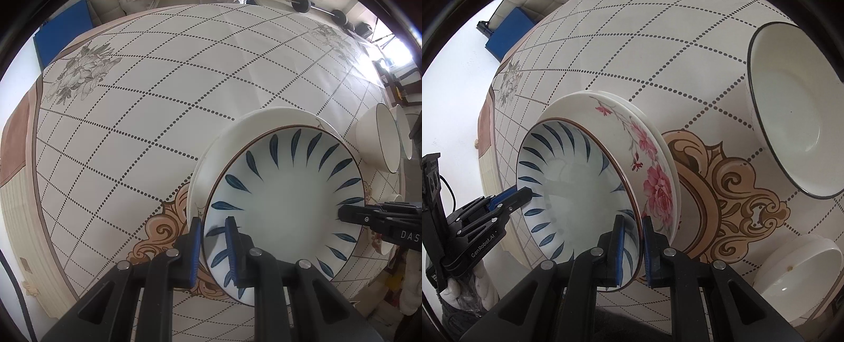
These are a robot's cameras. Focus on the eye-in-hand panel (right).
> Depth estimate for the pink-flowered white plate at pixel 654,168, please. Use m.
The depth is 0.111 metres.
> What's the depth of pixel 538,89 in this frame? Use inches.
Roughly 8.4 inches.
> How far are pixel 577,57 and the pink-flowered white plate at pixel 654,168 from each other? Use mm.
Roughly 187 millimetres.
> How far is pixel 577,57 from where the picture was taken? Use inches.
About 6.5 inches.
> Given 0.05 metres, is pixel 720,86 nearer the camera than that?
no
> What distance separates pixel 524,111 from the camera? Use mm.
It's about 244 millimetres away.
